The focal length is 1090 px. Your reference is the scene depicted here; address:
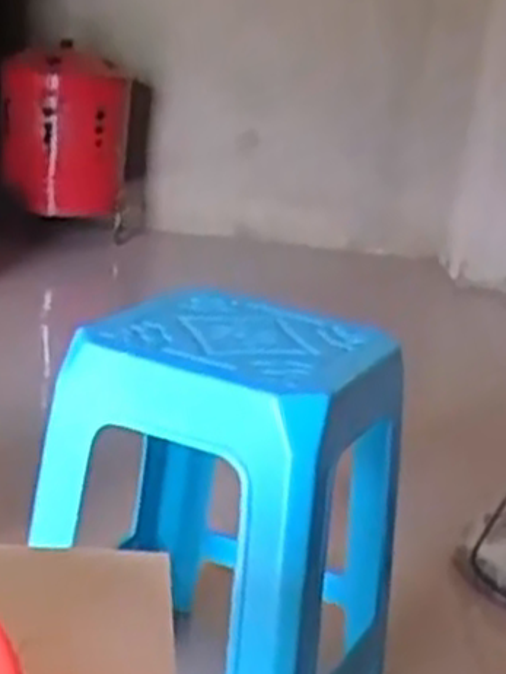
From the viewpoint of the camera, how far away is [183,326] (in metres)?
1.155

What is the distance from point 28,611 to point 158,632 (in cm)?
6.7

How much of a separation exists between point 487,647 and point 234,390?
87.8 cm

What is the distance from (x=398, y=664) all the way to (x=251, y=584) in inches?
25.67

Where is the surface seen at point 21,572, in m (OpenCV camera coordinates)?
(-0.125, 0.127, 0.577)

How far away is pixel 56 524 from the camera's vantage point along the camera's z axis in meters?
1.112

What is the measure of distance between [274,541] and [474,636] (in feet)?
2.538

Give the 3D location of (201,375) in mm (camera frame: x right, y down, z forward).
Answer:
(-48, 38, 1027)

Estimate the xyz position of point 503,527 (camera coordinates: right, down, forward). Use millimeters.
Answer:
(397, 301, 1709)

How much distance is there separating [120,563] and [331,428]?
17.04 inches

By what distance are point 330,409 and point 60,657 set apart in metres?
0.505

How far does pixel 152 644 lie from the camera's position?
21.08 inches

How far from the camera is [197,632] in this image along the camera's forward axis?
4.628 feet

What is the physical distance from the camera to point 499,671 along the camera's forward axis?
1.634 m

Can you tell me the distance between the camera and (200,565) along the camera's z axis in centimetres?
142.1

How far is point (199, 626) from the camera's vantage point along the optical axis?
1414mm

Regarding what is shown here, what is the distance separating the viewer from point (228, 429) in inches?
39.50

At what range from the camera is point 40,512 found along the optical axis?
3.651ft
